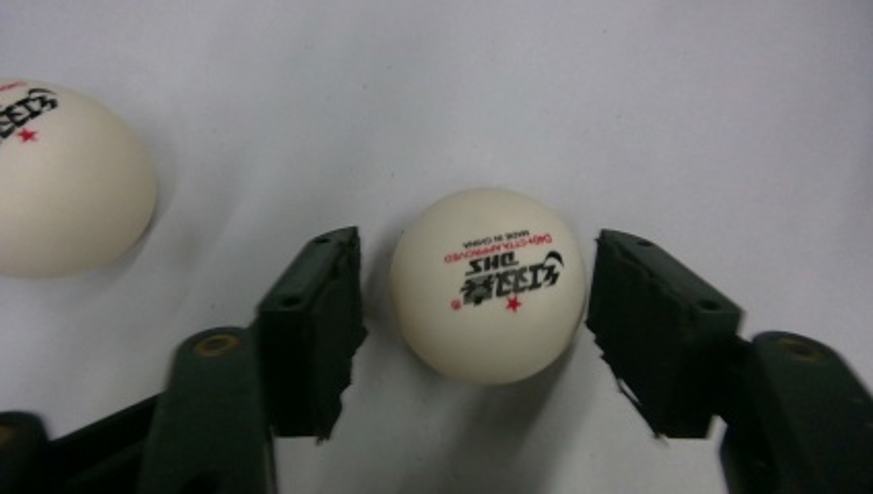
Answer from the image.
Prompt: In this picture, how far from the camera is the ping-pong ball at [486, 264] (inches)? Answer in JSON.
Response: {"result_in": 3.0}

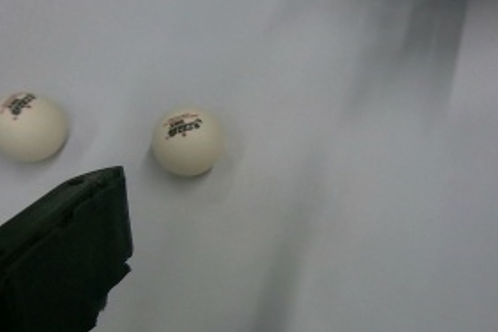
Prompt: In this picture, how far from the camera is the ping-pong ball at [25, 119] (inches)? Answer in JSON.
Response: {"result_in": 8.1}

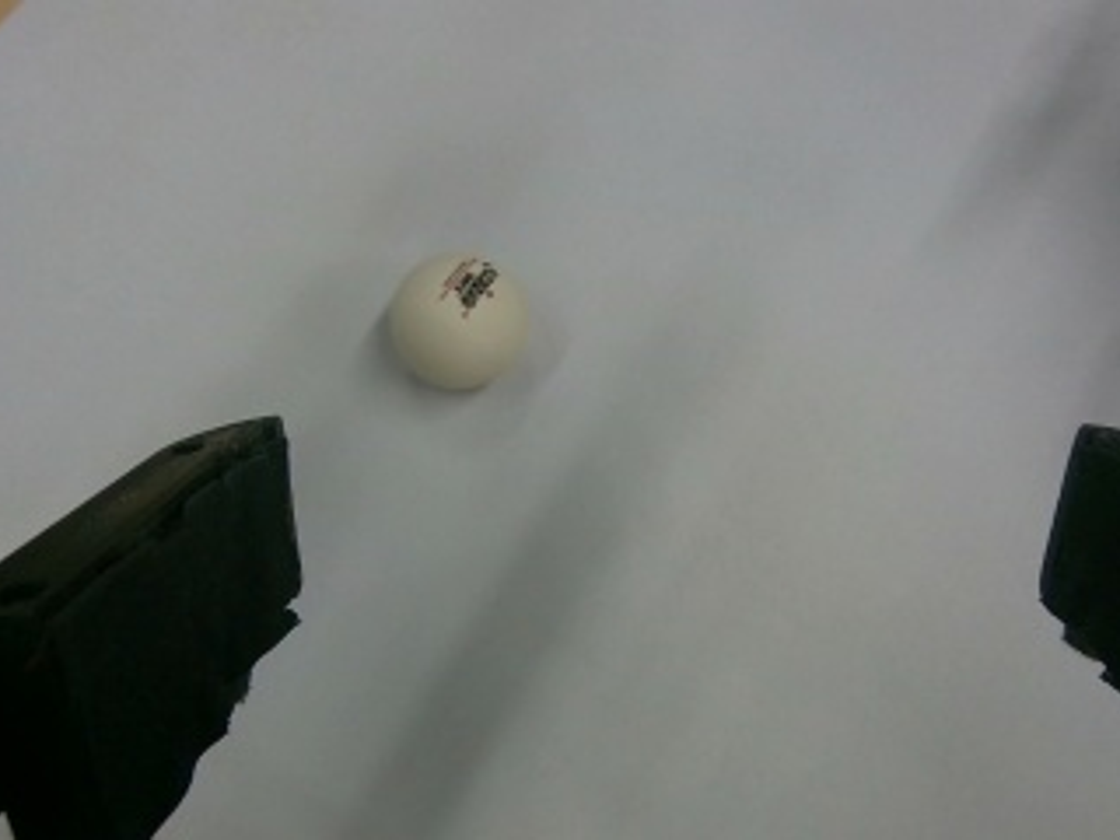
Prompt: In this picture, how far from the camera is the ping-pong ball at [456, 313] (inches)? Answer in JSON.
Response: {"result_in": 8.2}

